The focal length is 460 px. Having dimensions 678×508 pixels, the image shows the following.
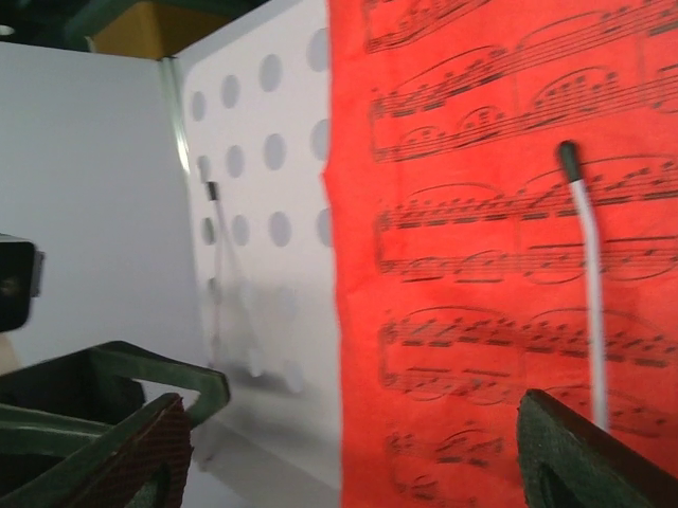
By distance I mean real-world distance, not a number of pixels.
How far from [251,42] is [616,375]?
242mm

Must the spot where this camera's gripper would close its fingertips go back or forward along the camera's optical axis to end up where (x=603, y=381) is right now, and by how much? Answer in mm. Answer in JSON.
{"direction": "forward", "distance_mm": 40}

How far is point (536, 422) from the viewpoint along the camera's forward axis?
83 mm

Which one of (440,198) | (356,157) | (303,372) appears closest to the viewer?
(440,198)

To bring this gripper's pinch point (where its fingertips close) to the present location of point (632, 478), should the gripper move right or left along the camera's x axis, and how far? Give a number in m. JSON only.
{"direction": "right", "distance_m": 0.035}

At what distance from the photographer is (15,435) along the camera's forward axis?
0.15 metres

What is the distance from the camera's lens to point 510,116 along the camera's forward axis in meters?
0.15

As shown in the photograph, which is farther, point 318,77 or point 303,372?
point 303,372

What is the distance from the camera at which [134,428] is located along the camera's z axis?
2.99 inches

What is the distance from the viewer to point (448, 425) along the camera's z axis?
0.17m

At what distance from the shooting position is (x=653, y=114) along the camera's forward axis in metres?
0.12

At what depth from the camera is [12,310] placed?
0.20 m

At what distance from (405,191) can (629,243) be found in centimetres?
8.1

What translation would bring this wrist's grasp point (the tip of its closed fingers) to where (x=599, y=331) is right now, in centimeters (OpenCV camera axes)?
(7.5, -1.1, 4.0)

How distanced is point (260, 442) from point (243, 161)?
183 mm

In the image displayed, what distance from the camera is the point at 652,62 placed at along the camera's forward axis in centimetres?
12.0

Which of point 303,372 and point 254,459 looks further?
point 254,459

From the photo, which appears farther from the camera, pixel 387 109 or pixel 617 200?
pixel 387 109

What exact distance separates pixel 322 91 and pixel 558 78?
0.12 meters

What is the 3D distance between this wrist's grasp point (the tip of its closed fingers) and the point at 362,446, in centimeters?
11.3

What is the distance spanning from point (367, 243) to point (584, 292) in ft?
0.28

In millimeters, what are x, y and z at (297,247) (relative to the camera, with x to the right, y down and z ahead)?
(-23, -4, 249)

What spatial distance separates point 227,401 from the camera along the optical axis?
0.22 metres

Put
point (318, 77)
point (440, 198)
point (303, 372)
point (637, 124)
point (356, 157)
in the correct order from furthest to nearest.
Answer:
1. point (303, 372)
2. point (318, 77)
3. point (356, 157)
4. point (440, 198)
5. point (637, 124)

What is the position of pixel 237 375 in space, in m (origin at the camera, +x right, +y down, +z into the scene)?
(-0.069, 0.083, 0.312)

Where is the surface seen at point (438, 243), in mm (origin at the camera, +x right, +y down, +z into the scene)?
(38, -4, 173)

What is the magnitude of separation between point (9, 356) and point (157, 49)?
2.34 meters
